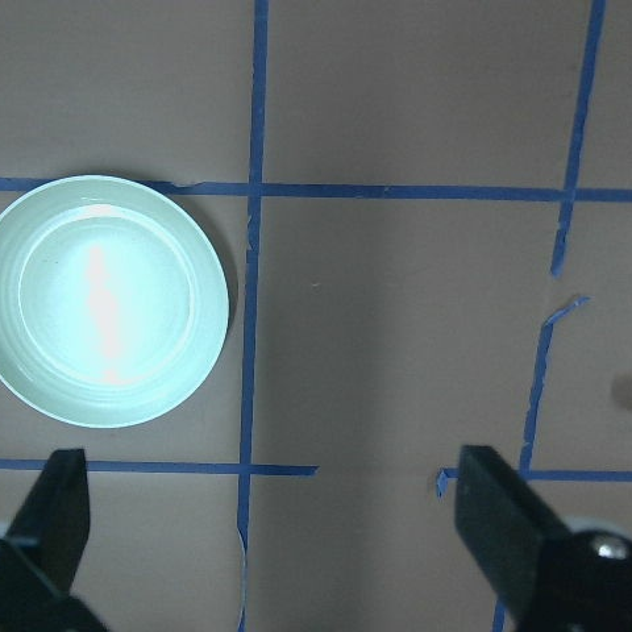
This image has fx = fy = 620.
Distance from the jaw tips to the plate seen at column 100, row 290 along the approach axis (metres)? roughly 0.33 metres
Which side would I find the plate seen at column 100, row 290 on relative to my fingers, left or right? left
